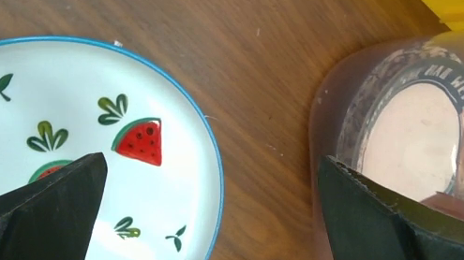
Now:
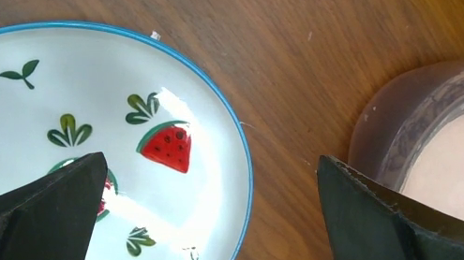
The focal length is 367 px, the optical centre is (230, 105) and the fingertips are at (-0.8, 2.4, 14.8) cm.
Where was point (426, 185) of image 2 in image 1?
[382, 156]
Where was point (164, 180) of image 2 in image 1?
[140, 174]
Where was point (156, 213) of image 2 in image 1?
[136, 206]
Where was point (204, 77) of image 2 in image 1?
[168, 77]
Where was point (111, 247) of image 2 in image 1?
[98, 241]
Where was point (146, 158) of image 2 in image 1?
[121, 155]
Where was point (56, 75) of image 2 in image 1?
[30, 86]
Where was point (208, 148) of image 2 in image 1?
[178, 141]
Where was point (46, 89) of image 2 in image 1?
[22, 99]
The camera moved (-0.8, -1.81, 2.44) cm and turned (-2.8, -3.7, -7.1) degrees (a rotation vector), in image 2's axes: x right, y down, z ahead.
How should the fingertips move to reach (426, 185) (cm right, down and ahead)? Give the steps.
In image 1: (382, 156)
Lens distortion: small
Corrected for the turn = (382, 156) rotated by (2.8, 3.7, 7.1) degrees = (403, 159)
Shift in y = 159 − 185 = -26 px
Pixels from centre = 159 − 105 = 54 px
Depth = (focal length × move down − pixels from centre × move ahead) ÷ shift = (367 × (-1.81) − 54 × 2.44) ÷ (-26) = (-664.27 − 131.76) ÷ (-26) = -796.03 ÷ (-26) = 30.6 cm
Right of the camera ≈ 16.6 cm
Down from the camera ≈ 6.8 cm
From the fingertips = (right, down, depth) − fingertips = (16.6, 6.8, 30.6) − (-0.8, 2.4, 14.8) = (17.4, 4.4, 15.8) cm
If I closed now, would that point be between the fingertips? no
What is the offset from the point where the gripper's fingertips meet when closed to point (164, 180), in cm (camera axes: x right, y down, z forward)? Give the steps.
In image 1: (140, 174)
Lens distortion: small
Corrected for the turn = (140, 174) rotated by (2.8, 3.7, 7.1) degrees = (159, 145)
Shift in y = 145 − 180 = -35 px
Pixels from centre = 145 − 105 = 40 px
Depth = (focal length × move down − pixels from centre × move ahead) ÷ shift = (367 × (-1.81) − 40 × 2.44) ÷ (-35) = (-664.27 − 97.6) ÷ (-35) = -761.87 ÷ (-35) = 21.8 cm
Right of the camera = (x − centre x) × depth ÷ focal length = (164 − 230) × 21.8 ÷ 367 = -3.9 cm
Down from the camera = (y − centre y) × depth ÷ focal length = (180 − 105) × 21.8 ÷ 367 = 4.5 cm
From the fingertips = (right, down, depth) − fingertips = (-3.9, 4.5, 21.8) − (-0.8, 2.4, 14.8) = (-3.1, 2.1, 7.0) cm
If I closed now, would that point be between the fingertips? no
